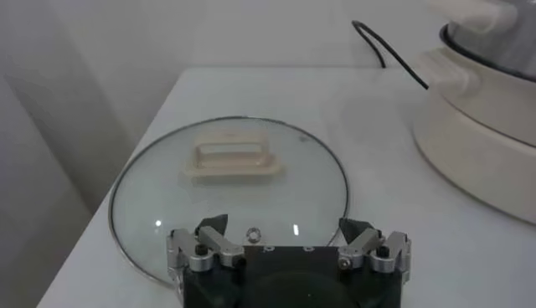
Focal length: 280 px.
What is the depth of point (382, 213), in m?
0.314
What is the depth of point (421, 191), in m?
0.338
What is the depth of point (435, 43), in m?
0.600
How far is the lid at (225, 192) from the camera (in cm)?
33.3
